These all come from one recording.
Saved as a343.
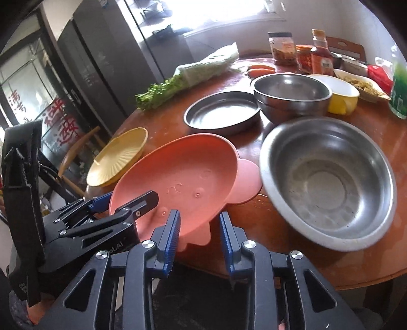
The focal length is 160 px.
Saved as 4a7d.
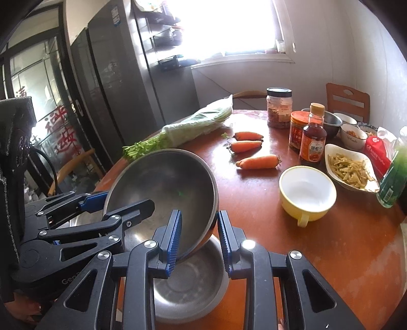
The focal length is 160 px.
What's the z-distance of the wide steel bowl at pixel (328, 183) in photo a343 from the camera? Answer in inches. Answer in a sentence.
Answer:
The wide steel bowl at pixel (328, 183) in photo a343 has a depth from the camera of 5.0 in.
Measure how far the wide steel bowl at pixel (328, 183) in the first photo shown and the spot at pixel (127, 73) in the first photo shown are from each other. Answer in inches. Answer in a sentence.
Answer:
From the wide steel bowl at pixel (328, 183) in the first photo shown to the spot at pixel (127, 73) in the first photo shown it is 46.8 in.
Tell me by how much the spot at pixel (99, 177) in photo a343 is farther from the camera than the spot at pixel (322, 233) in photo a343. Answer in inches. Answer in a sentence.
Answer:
Depth-wise, the spot at pixel (99, 177) in photo a343 exceeds the spot at pixel (322, 233) in photo a343 by 7.5 in.
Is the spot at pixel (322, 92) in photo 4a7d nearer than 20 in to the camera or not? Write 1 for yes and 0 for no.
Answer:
0
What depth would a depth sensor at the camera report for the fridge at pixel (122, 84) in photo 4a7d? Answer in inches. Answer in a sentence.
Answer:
The fridge at pixel (122, 84) in photo 4a7d appears at a camera distance of 33.6 in.
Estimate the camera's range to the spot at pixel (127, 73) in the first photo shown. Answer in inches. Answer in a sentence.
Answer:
The z-distance from the camera to the spot at pixel (127, 73) in the first photo shown is 33.0 in.
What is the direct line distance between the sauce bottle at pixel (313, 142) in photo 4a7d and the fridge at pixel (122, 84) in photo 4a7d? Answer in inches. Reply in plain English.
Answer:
Straight-line distance, the sauce bottle at pixel (313, 142) in photo 4a7d to the fridge at pixel (122, 84) in photo 4a7d: 44.0 in.
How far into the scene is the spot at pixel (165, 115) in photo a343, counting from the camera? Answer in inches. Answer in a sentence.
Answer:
Along the camera's viewing axis, the spot at pixel (165, 115) in photo a343 is 14.4 in out.
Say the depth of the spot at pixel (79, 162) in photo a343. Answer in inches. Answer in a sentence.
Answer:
The spot at pixel (79, 162) in photo a343 lies at roughly 45.5 in from the camera.
